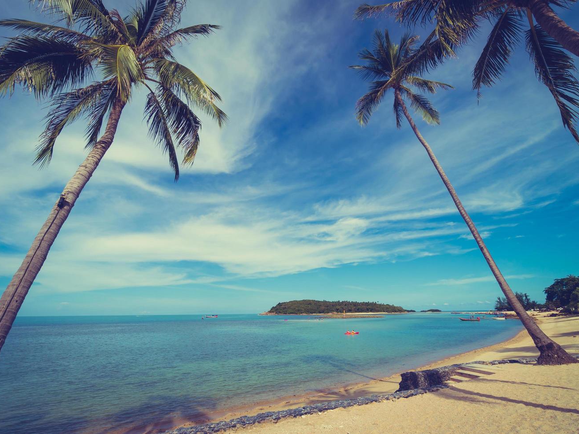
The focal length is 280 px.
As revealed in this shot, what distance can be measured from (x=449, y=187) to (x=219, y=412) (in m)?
13.9

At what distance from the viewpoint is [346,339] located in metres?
39.4

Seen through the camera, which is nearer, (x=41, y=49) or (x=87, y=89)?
(x=41, y=49)

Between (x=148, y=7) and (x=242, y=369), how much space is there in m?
20.6

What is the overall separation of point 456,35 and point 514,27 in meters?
2.09

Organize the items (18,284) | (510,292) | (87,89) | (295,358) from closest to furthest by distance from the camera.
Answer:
(18,284) → (87,89) → (510,292) → (295,358)

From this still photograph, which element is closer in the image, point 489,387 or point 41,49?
point 41,49

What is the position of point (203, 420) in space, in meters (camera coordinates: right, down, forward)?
(-3.24, 7.73, 10.74)

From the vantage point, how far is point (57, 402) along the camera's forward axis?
45.3ft

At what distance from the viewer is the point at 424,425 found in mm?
6678

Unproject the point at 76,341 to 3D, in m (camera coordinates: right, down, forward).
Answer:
(-34.00, 19.96, 45.82)

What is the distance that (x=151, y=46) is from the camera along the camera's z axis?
25.4 feet

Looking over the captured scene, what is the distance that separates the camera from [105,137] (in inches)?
268

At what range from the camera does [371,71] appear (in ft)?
53.3

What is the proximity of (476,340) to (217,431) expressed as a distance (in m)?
37.0

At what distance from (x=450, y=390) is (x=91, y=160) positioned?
12.4 m

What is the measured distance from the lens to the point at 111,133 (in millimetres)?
6908

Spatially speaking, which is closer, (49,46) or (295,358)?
(49,46)

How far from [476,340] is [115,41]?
42.6m

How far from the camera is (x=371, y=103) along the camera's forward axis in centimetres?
1619

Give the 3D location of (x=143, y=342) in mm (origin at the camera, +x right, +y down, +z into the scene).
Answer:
(-21811, 18831, 42716)

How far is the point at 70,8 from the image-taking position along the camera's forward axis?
574 cm

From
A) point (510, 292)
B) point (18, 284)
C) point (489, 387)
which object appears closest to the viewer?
point (18, 284)
